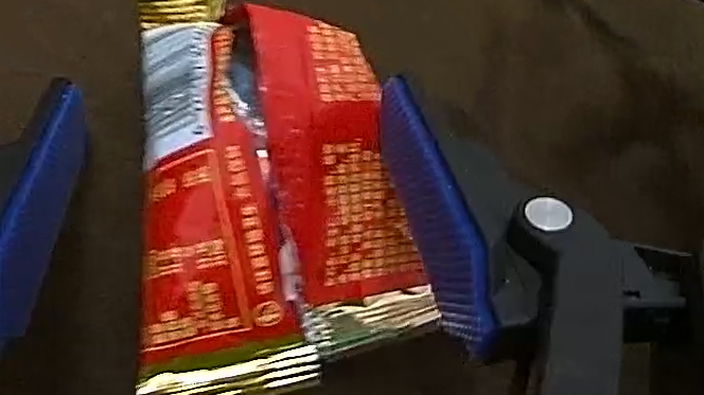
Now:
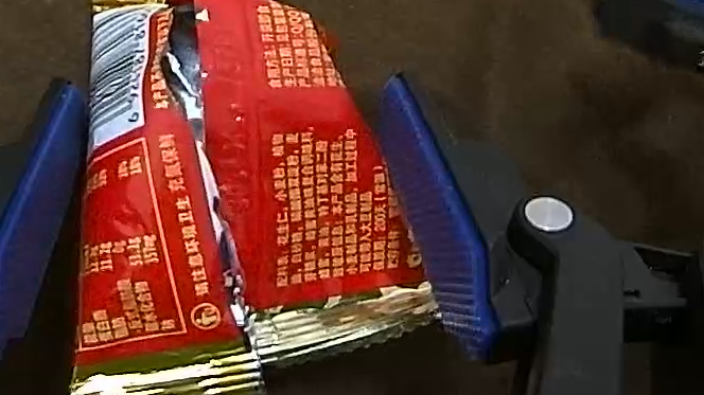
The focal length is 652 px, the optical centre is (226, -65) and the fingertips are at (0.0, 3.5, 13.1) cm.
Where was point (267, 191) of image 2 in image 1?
[319, 197]
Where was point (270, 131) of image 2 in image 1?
[322, 142]
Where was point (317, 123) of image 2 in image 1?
[363, 135]
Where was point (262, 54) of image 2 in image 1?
[314, 71]
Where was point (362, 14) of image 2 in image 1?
[389, 34]
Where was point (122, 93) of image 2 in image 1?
[184, 107]
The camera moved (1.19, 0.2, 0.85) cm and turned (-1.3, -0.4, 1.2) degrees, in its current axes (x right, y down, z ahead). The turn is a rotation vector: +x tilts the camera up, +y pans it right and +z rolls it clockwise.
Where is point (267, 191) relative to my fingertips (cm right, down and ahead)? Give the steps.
In image 1: (319, 197)
Lens distortion: significant, but it mostly cancels in the depth
Without the rotation = (319, 197) rotated by (1.3, 0.4, -1.2) degrees = (328, 178)
Disparity in x = 328 − 267 = 61 px
Pixels from centre = 328 − 226 = 102 px
Depth = (focal length × move right − pixels from centre × move ahead) / disparity = (652 × 1.19 − 102 × 0.85) / 61 = (775.88 − 86.7) / 61 = 689.18 / 61 = 11.3 cm
Right of the camera ≈ 0.8 cm
Down from the camera ≈ 4.7 cm
From the fingertips = (right, down, depth) − fingertips = (0.8, 4.7, 11.3) − (0.0, 3.5, 13.1) = (0.8, 1.2, -1.8) cm
Would closing now pinch that exact spot? yes
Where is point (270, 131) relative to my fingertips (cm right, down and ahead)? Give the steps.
In image 1: (322, 142)
Lens distortion: small
Without the rotation = (322, 142) rotated by (1.3, 0.4, -1.2) degrees = (330, 124)
Disparity in x = 330 − 270 = 60 px
Pixels from centre = 330 − 226 = 104 px
Depth = (focal length × move right − pixels from centre × move ahead) / disparity = (652 × 1.19 − 104 × 0.85) / 60 = (775.88 − 88.4) / 60 = 687.48 / 60 = 11.5 cm
Right of the camera = (x − centre x) × depth / focal length = (270 − 226) × 11.5 / 652 = 0.8 cm
Down from the camera = (y − centre y) × depth / focal length = (131 − (-65)) × 11.5 / 652 = 3.5 cm
From the fingertips = (right, down, depth) − fingertips = (0.8, 3.5, 11.5) − (0.0, 3.5, 13.1) = (0.8, 0.0, -1.6) cm
Would closing now pinch that exact spot? yes
